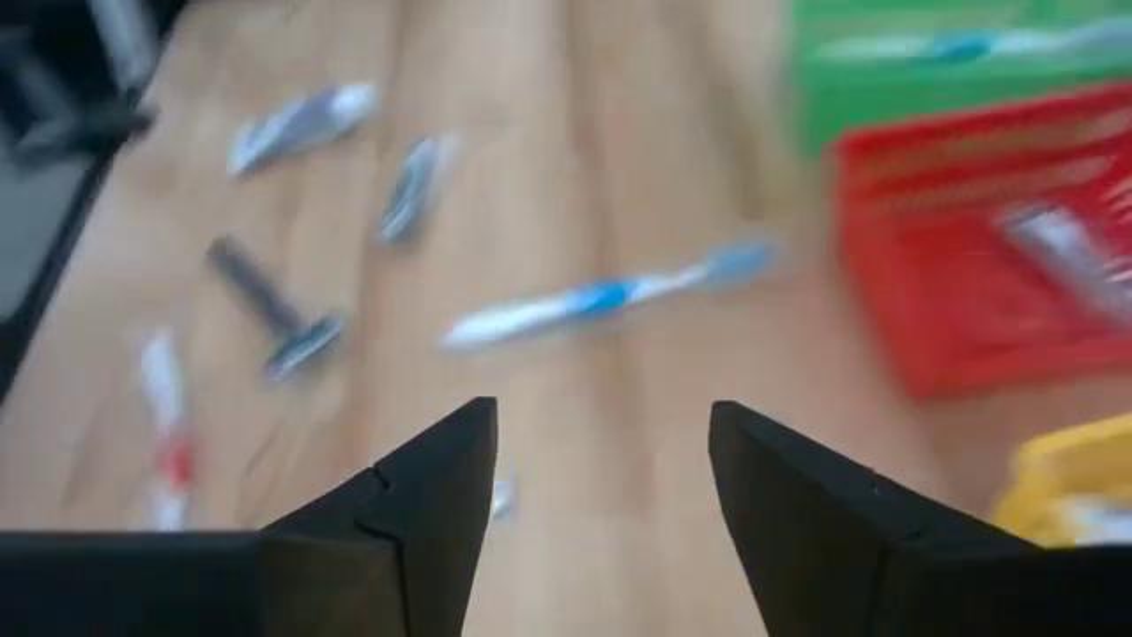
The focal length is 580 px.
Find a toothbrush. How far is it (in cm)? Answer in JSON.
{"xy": [733, 264], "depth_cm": 27.4}
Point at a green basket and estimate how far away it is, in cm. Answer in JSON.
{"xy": [851, 94], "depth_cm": 28.0}
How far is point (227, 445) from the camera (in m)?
0.271
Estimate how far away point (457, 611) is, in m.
0.081
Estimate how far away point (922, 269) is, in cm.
26.2
